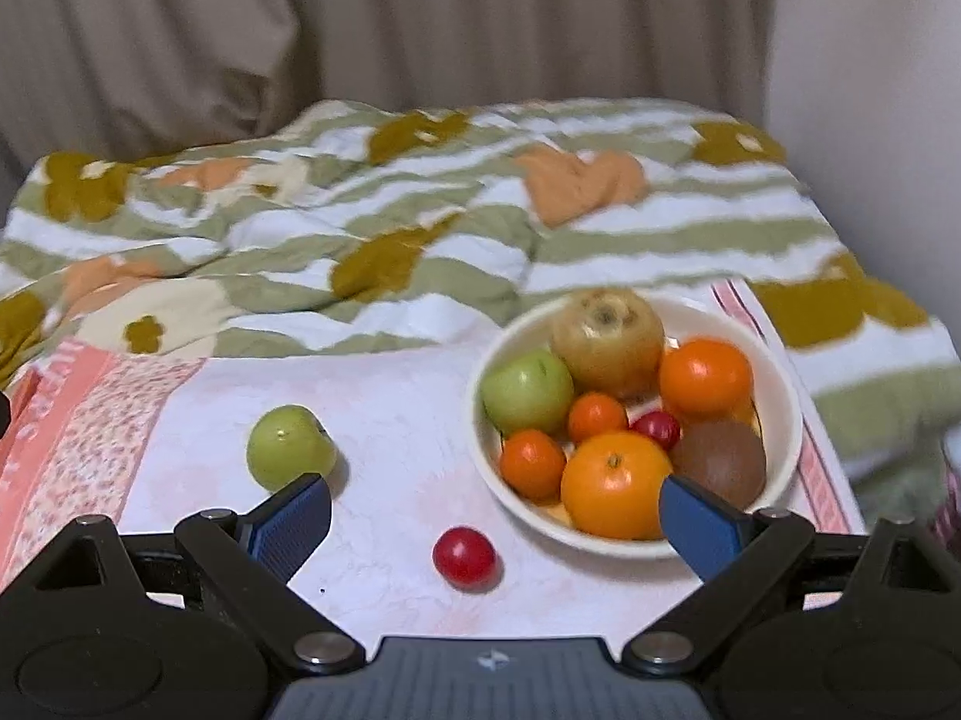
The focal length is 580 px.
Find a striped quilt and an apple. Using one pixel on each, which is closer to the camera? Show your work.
Striped quilt: pixel (356, 230), depth ≈ 90.1 cm
Apple: pixel (527, 394), depth ≈ 32.0 cm
Compare the depths: 32.0 < 90.1
Closer: apple
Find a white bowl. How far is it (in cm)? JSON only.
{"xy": [776, 401], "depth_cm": 31.9}
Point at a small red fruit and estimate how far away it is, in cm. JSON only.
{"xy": [463, 553], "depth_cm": 27.6}
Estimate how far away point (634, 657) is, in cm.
5.7
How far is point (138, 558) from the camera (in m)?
0.077
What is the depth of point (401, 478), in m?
0.341
